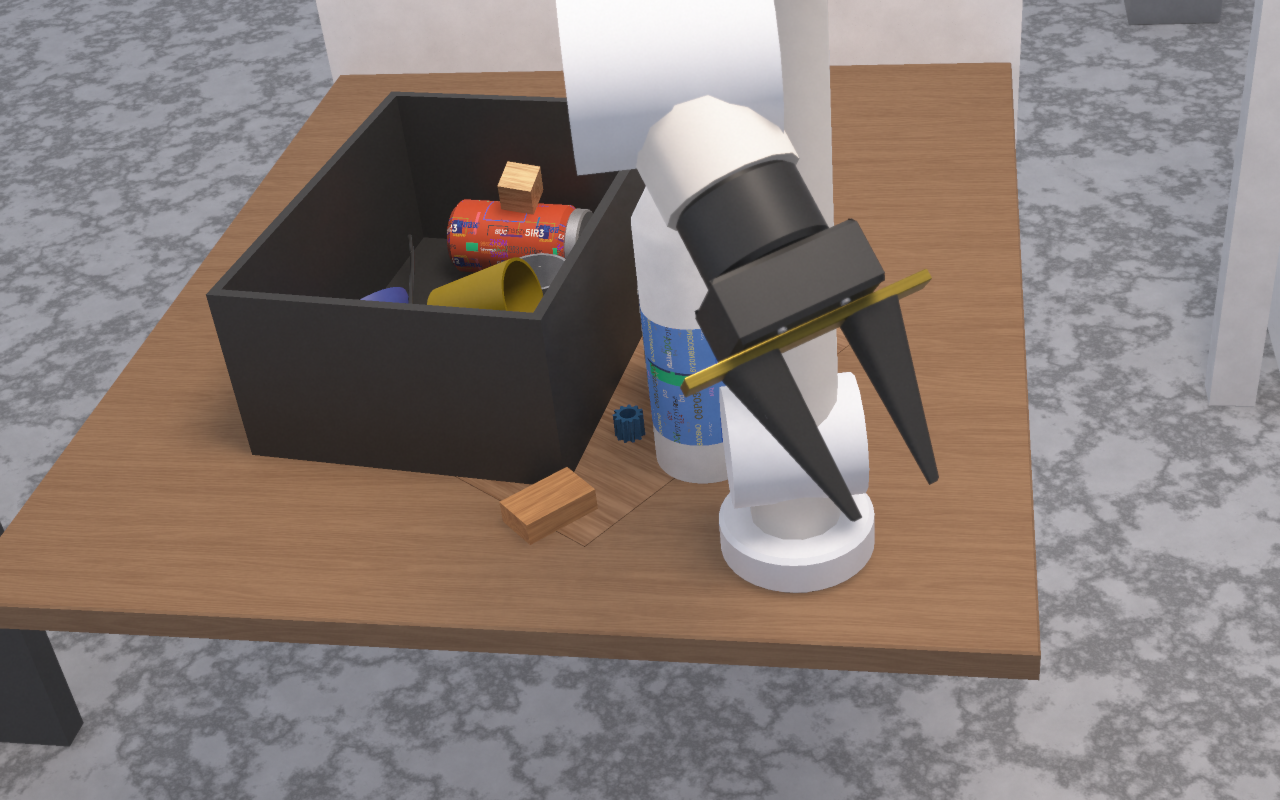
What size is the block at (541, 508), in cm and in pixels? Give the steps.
Real size ≈ 7.4 cm
Opposite edges: (509, 526), (588, 484)
Size in the image = √((588 - 509)² + (526 - 484)²) = 89 px
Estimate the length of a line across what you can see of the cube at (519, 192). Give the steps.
Real size ≈ 4.8 cm
Opposite edges: (516, 211), (524, 164)
Size in the image = √((524 - 516)² + (211 - 164)²) = 48 px
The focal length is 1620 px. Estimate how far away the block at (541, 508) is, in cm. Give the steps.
Depth = focal length · real size / size in the image = 1620 · 7.4 / 89 = 134.7 cm
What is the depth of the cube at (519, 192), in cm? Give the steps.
Depth = focal length · real size / size in the image = 1620 · 4.8 / 48 = 162.0 cm
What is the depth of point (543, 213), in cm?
162.3
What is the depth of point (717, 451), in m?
1.35
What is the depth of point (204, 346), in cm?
162.4
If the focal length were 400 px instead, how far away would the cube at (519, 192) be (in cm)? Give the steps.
Depth = focal length · real size / size in the image = 400 · 4.8 / 48 = 40.0 cm
